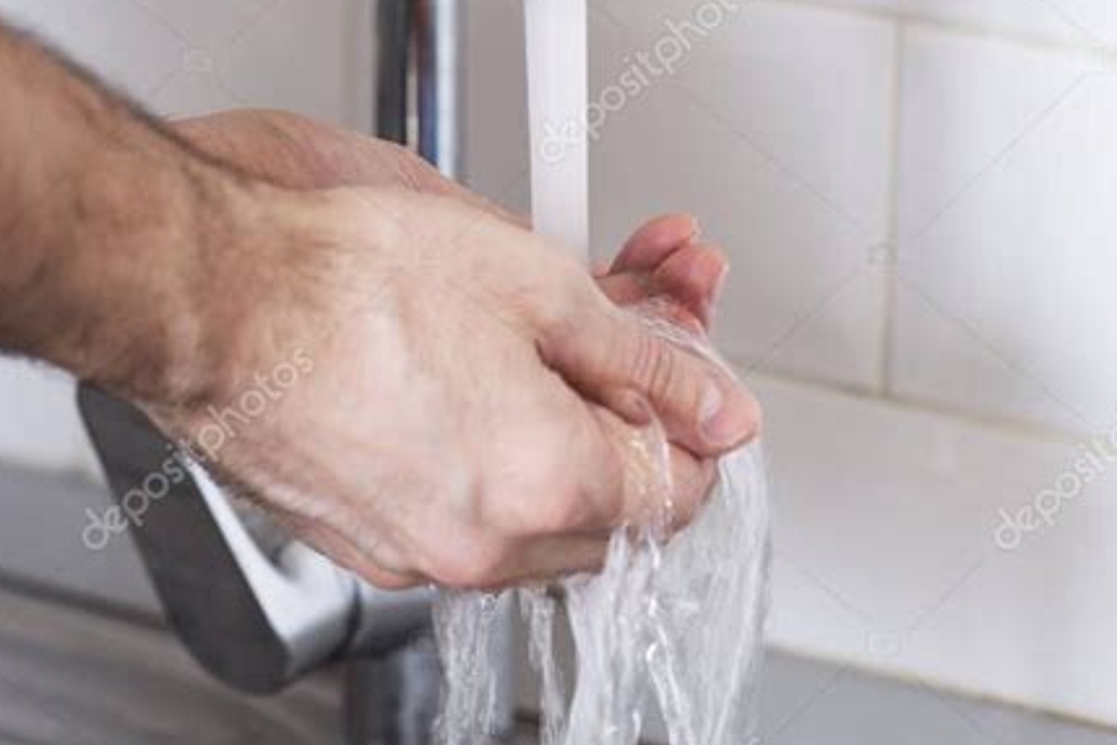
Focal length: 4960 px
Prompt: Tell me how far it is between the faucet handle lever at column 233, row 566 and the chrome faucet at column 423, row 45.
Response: 4.9 inches.

